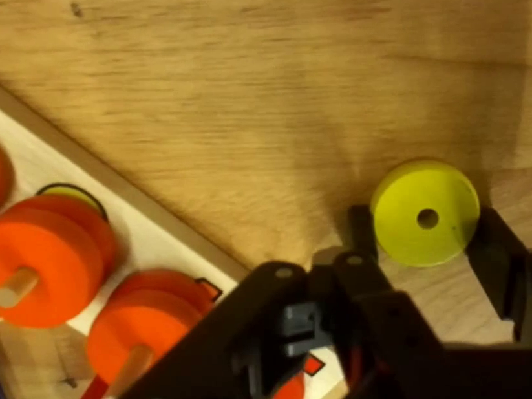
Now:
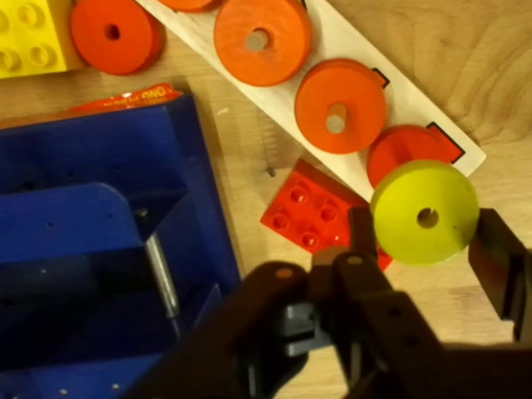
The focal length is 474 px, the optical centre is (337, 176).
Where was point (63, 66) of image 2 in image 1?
out of view
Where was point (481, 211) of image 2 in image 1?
on the gripper
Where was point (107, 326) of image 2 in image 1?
out of view
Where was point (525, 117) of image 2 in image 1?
hidden
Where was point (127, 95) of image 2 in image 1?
out of view
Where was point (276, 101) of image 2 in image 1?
hidden
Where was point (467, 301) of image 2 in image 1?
out of view
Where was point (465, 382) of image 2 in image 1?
on the gripper
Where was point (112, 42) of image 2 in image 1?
out of view
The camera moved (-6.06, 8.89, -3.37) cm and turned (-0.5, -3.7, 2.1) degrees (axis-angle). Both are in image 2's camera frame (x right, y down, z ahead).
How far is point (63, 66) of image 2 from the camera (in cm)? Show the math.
Match in image 1: out of view, so can't triangulate
Depth ≈ 20.4 cm
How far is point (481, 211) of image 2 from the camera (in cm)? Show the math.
Match in image 1: it moves with the camera, so can't triangulate
Depth ≈ 16.2 cm
